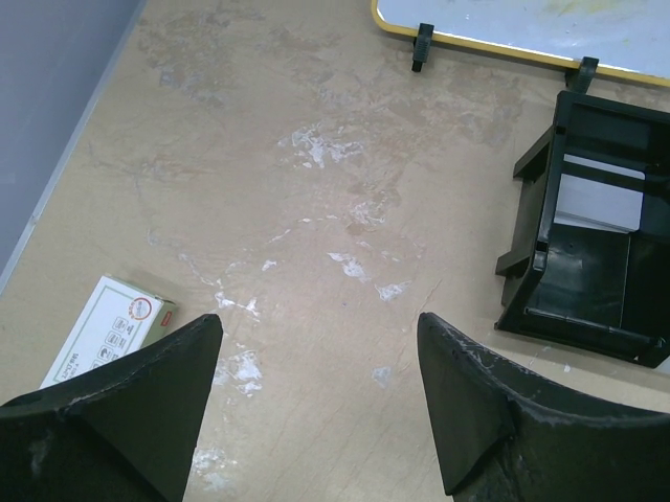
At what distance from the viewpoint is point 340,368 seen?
33.5 centimetres

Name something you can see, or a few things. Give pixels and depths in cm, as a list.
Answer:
- small red-and-white box (105, 329): 31.0 cm

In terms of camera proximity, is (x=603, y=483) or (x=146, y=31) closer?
(x=603, y=483)

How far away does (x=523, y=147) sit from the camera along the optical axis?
37.4 centimetres

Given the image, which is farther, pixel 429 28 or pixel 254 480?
pixel 429 28

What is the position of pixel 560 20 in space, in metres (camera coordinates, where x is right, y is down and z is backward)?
(0.191, -0.203, -0.349)

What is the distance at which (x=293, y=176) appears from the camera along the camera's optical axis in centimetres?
37.2

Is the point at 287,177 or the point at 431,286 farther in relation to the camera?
the point at 287,177

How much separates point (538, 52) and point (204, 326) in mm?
379

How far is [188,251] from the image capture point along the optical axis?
0.359 meters

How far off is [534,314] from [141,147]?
0.370 m

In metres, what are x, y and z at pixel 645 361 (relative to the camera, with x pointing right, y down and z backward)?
(0.225, 0.079, -0.297)

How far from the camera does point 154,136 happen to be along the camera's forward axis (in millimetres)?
385

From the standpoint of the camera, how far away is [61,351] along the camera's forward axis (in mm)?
307

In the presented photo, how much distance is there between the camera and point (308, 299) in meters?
0.348

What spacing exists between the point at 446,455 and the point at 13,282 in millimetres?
405

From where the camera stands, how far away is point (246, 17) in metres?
0.412

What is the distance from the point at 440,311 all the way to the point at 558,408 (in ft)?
0.930
